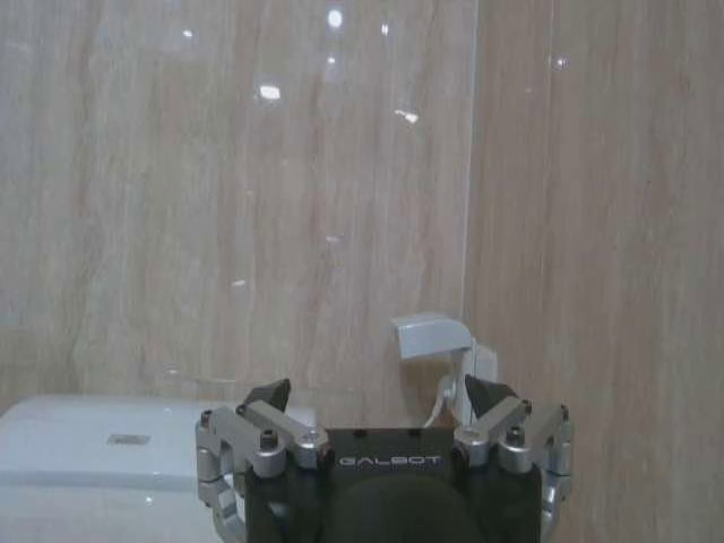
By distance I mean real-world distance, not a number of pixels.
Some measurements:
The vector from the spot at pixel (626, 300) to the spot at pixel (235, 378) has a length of 578 mm.
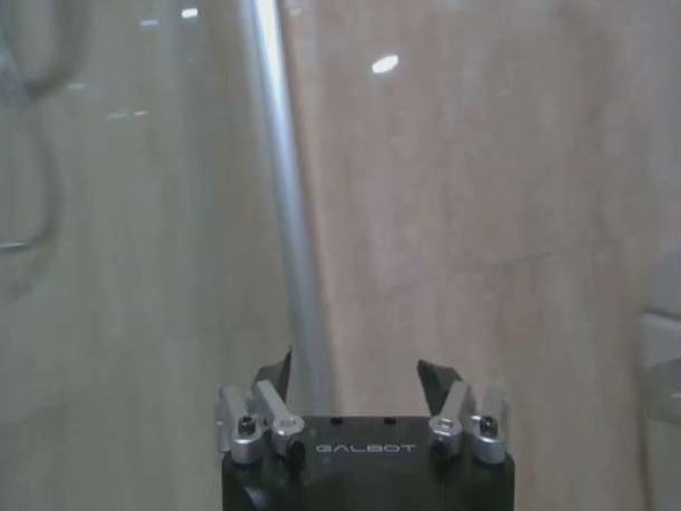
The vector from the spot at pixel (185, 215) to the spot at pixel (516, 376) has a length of 473 mm.
